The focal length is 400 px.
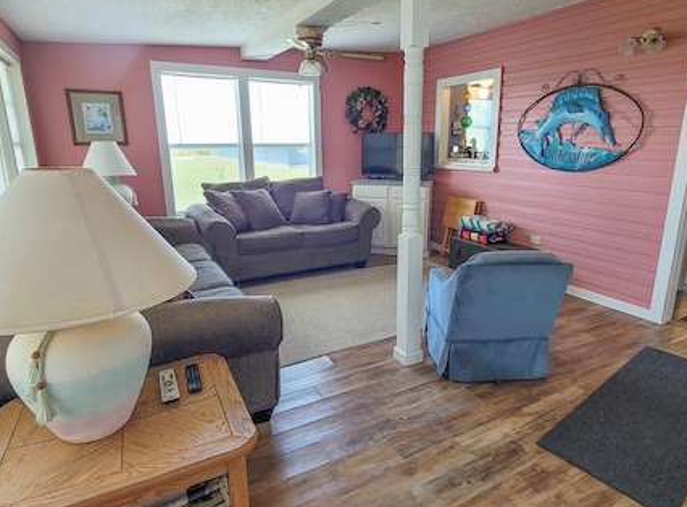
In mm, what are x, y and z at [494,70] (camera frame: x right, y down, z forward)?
(1557, -1890, 3980)

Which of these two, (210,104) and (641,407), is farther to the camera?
(210,104)

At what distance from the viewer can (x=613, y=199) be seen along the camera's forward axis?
3181 millimetres

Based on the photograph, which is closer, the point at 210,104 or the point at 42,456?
the point at 42,456

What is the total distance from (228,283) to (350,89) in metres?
3.45

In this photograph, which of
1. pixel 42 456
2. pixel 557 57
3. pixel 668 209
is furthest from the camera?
pixel 557 57

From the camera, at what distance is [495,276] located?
2.06 meters

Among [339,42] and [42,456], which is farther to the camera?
[339,42]

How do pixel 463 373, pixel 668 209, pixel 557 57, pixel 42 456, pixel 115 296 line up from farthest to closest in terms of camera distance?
pixel 557 57
pixel 668 209
pixel 463 373
pixel 42 456
pixel 115 296

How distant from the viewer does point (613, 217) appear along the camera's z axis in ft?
10.5

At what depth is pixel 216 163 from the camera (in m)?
4.79

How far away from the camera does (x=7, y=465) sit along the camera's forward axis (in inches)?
44.5

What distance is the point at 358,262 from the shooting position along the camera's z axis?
4495mm

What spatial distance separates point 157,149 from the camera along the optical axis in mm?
4458

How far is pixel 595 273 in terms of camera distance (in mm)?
3409

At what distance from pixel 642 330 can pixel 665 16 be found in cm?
225

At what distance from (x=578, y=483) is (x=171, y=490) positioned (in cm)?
158

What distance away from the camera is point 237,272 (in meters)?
3.92

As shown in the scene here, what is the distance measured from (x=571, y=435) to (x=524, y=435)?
22 cm

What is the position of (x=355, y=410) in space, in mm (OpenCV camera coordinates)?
(69, 817, 2149)

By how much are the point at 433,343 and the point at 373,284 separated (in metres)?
1.45

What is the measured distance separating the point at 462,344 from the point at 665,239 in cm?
193

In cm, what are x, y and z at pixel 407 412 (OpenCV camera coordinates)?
(34, 82, 213)
